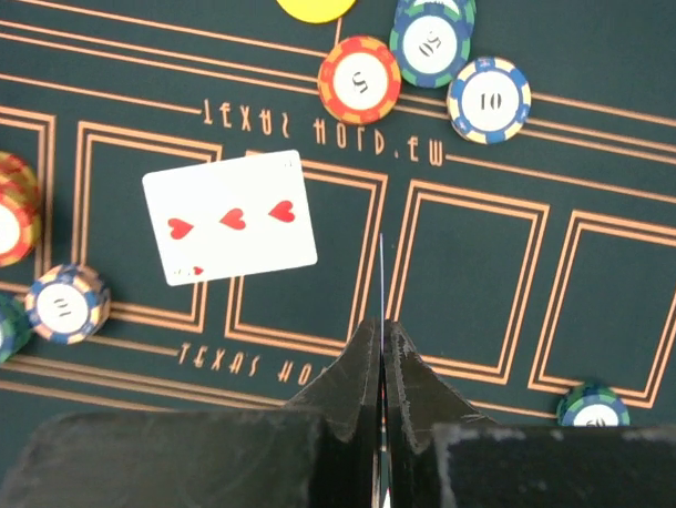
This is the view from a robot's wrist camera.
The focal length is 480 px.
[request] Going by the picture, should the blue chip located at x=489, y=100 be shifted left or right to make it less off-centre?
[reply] left
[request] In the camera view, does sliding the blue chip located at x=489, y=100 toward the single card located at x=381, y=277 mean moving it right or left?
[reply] left
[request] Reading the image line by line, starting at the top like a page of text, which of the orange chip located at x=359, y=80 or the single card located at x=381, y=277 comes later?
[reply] the single card
